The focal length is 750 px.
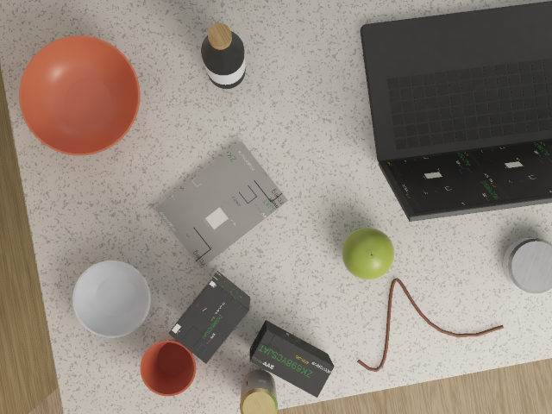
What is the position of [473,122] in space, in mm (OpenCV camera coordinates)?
(309, -133, 1172)

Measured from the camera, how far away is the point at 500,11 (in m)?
1.175

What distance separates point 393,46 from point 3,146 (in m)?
0.943

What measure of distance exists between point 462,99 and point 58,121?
24.75 inches

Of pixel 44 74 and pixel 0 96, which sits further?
pixel 0 96

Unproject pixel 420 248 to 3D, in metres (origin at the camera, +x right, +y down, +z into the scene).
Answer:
(0.227, 0.066, 1.181)

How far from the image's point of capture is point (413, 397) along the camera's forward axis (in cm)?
200.5

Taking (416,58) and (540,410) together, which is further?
(540,410)

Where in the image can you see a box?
(211,317)

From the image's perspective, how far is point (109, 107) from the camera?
116.5 cm

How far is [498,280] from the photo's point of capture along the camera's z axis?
1.184m

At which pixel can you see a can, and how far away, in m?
(258, 393), 1.038 m

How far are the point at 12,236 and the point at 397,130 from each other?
90.4 cm

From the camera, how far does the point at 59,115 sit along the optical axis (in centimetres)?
116.0

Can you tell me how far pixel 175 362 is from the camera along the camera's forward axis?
1.164 metres

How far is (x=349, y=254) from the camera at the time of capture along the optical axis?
1.116 meters

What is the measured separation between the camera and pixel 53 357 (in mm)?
1163

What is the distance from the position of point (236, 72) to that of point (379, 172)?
282 mm
